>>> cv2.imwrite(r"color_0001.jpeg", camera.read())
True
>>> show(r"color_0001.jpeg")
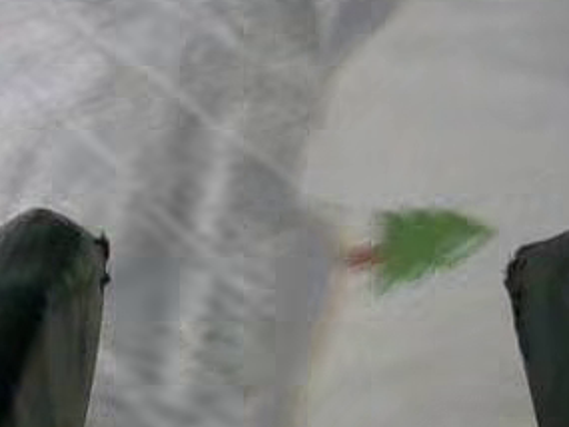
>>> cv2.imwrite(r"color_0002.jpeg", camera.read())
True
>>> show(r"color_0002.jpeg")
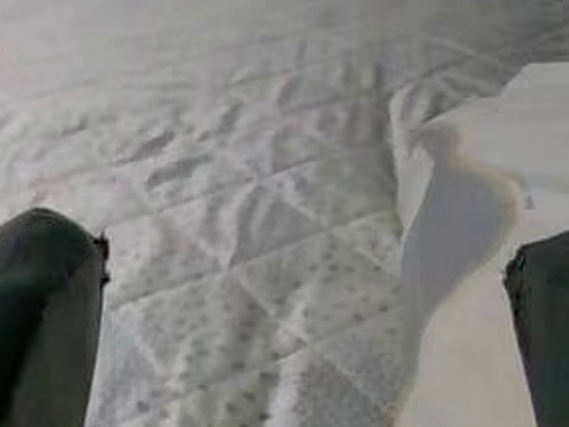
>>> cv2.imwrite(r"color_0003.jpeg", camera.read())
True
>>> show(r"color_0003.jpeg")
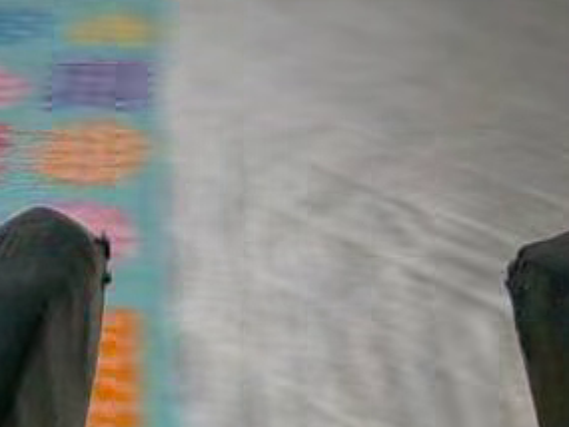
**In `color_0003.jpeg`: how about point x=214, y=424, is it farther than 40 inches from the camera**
No

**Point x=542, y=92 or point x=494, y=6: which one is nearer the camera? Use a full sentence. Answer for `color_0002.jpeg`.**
Between point x=542, y=92 and point x=494, y=6, the one closer to the camera is point x=542, y=92.

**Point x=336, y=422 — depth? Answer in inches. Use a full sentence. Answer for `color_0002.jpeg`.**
The depth at point x=336, y=422 is 18.1 inches.

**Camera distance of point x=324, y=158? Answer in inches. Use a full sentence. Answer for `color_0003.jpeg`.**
The depth at point x=324, y=158 is 34.8 inches.

